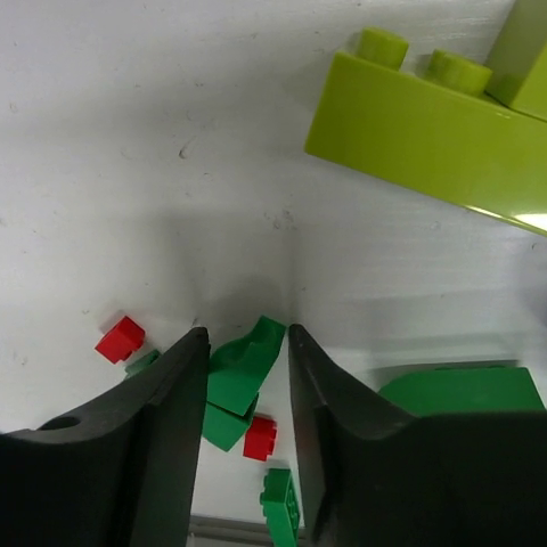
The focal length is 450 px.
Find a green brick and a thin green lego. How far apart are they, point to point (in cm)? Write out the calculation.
Green brick: at (241, 365), depth: about 14.3 cm
Thin green lego: at (278, 498), depth: about 17.8 cm
Difference across the image: about 6.2 cm
Depth difference = 17.8 - 14.3 = 3.5 cm
Straight-line distance = sqrt(difference across the image^2 + depth difference^2) = sqrt(6.2^2 + 3.5^2) = 7.1 cm
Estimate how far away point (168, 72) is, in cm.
11.6
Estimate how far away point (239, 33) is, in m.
0.108
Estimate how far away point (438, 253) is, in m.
0.127
